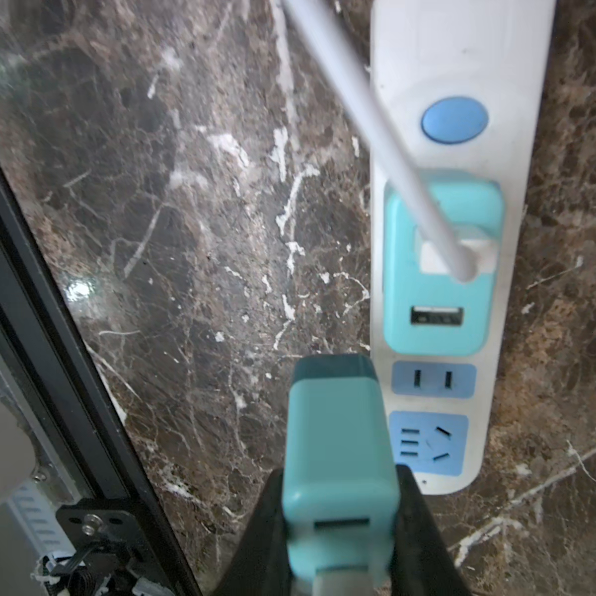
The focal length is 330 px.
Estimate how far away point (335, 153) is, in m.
0.139
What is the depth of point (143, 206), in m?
0.160
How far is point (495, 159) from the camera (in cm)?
10.7
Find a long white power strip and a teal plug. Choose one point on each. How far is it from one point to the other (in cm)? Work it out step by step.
Long white power strip: at (459, 48), depth ≈ 9.8 cm
Teal plug: at (339, 481), depth ≈ 7.1 cm
Gap in the image plane ≈ 11.1 cm
Depth gap = 9.8 − 7.1 = 2.7 cm
Straight-line distance = √(gap in the image plane² + depth gap²) = √(11.1² + 2.7²) = 11.4 cm
